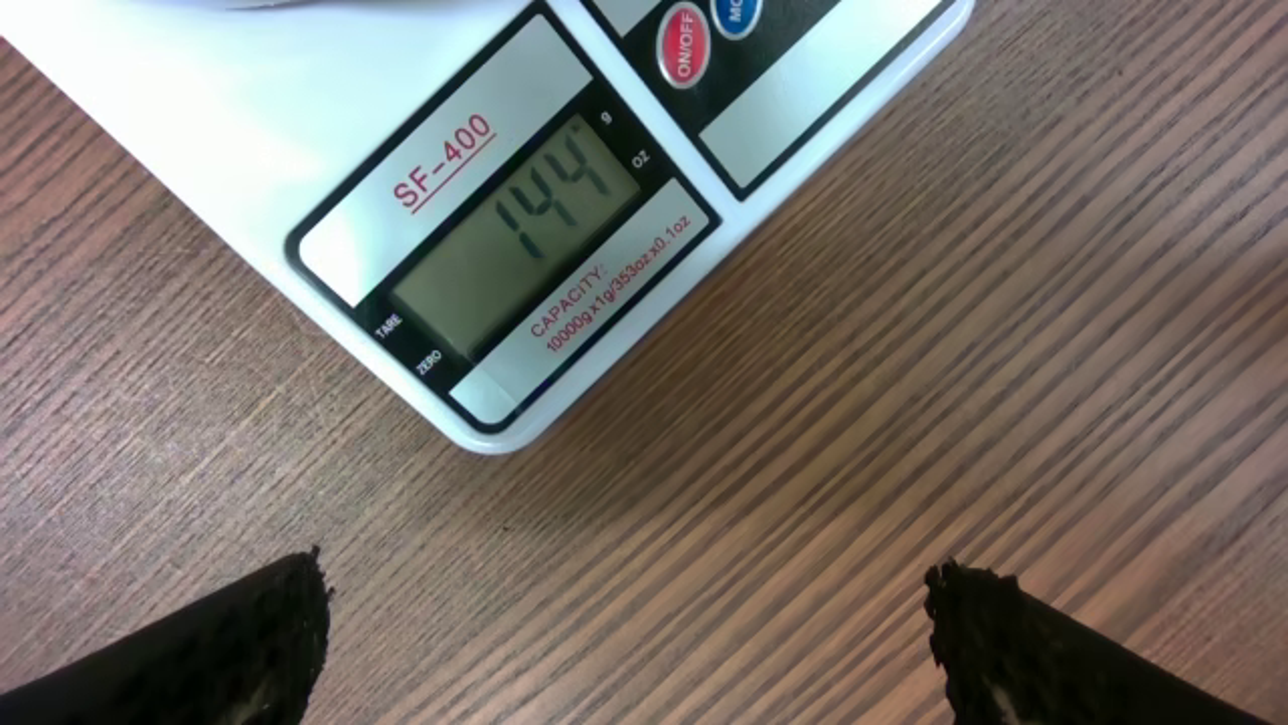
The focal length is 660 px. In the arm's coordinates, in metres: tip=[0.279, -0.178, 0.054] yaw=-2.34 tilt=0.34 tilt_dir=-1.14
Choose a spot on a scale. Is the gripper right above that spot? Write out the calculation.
Scale: at (486, 168)
Spot straight below the gripper: (609, 462)
Offset right in the picture ≈ -0.025 m
Offset up in the picture ≈ 0.066 m
Picture right, in the arm's axes = (cos(yaw), sin(yaw)) = (cos(-2.34), sin(-2.34)) = (-0.696, -0.718)
Picture up, in the arm's axes = (-sin(yaw), cos(yaw)) = (0.718, -0.696)
Move = offset right * picture right + offset up * picture up = -0.025 * (-0.696, -0.718) + 0.066 * (0.718, -0.696) = (0.065, -0.028) m
New position = tip + move = (0.279, -0.178) + (0.065, -0.028) = (0.344, -0.206) m
Length of the move = sqrt(0.065^2 + (-0.028)^2) = 0.071 m
Lined up (within 0.02 m)? 0.071 >= 0.02, so no
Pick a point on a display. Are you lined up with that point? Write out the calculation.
Display: at (526, 232)
Spot straight below the gripper: (609, 462)
Offset right in the picture ≈ -0.018 m
Offset up in the picture ≈ 0.055 m
Picture right, in the arm's axes = (cos(yaw), sin(yaw)) = (cos(-2.34), sin(-2.34)) = (-0.696, -0.718)
Picture up, in the arm's axes = (-sin(yaw), cos(yaw)) = (0.718, -0.696)
Move = offset right * picture right + offset up * picture up = -0.018 * (-0.696, -0.718) + 0.055 * (0.718, -0.696) = (0.052, -0.025) m
New position = tip + move = (0.279, -0.178) + (0.052, -0.025) = (0.331, -0.203) m
Length of the move = sqrt(0.052^2 + (-0.025)^2) = 0.058 m
Lined up (within 0.02 m)? 0.058 >= 0.02, so no
